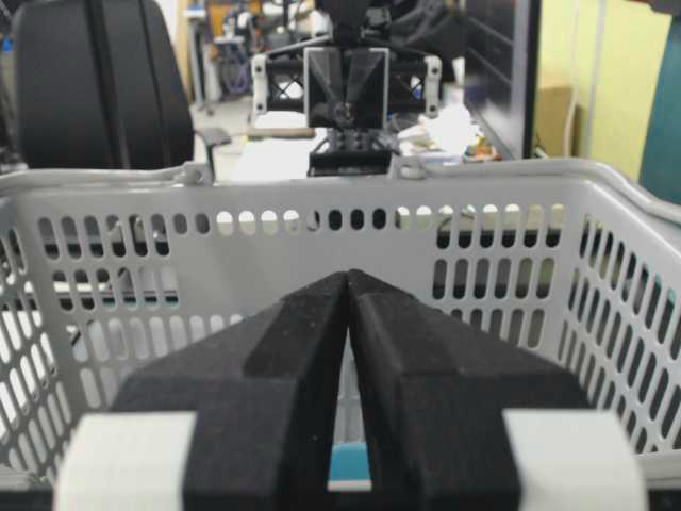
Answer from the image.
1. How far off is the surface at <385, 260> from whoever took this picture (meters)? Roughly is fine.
0.53 meters.
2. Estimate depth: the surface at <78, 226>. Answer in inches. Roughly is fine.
20 inches.
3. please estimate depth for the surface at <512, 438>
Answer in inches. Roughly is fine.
3 inches.
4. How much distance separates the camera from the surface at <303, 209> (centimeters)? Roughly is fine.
51 centimeters.
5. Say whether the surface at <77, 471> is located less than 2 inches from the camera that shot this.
No.
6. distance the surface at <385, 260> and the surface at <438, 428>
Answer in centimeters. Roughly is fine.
45 centimeters.
